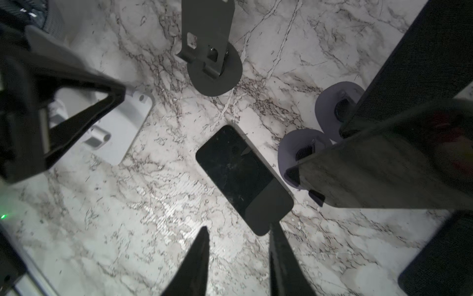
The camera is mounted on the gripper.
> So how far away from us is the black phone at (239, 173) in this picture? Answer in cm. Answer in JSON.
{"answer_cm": 23.9}
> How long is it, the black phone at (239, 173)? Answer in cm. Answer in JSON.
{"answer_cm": 14.6}
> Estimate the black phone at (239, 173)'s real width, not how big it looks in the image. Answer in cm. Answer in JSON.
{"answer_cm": 7.1}
